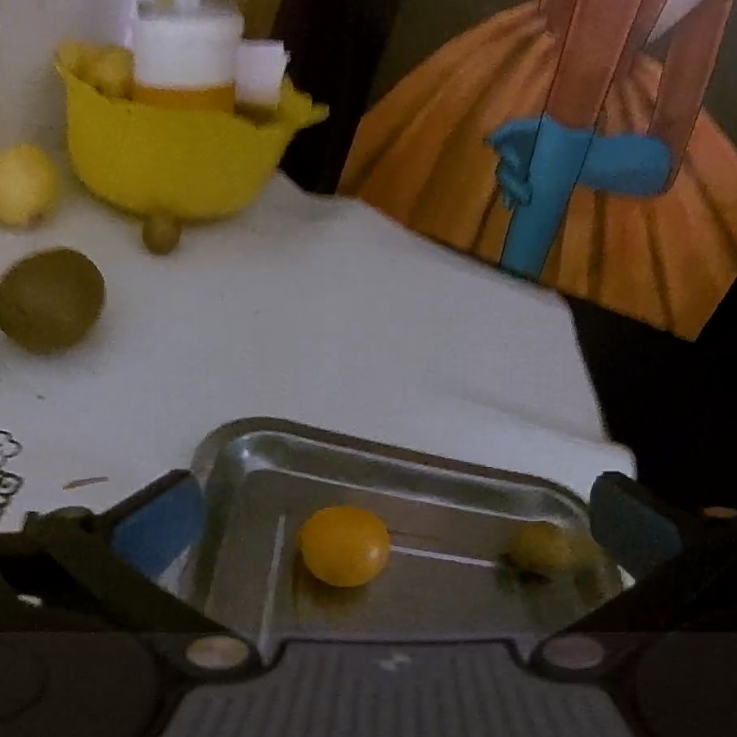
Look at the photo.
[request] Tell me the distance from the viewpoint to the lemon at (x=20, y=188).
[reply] The camera is 33.2cm from the lemon at (x=20, y=188).
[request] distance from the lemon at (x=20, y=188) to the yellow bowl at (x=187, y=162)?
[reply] I'd say 11.6cm.
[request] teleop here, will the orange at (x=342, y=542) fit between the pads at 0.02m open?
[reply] Nope.
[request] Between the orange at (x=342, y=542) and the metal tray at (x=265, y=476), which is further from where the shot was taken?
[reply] Farther: the metal tray
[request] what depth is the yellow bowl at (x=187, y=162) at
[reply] Around 37.9cm.
